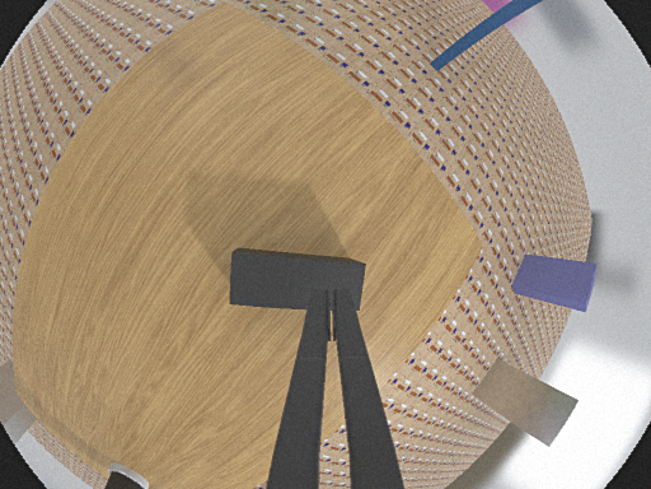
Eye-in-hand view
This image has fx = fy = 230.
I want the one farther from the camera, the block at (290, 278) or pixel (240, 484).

pixel (240, 484)

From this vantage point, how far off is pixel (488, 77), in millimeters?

around 1365 millimeters

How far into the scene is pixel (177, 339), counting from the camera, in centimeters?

around 19.8 centimeters

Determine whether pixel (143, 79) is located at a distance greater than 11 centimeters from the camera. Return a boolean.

true

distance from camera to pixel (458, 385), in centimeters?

around 145.5 centimeters

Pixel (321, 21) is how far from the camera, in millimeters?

around 973 millimeters

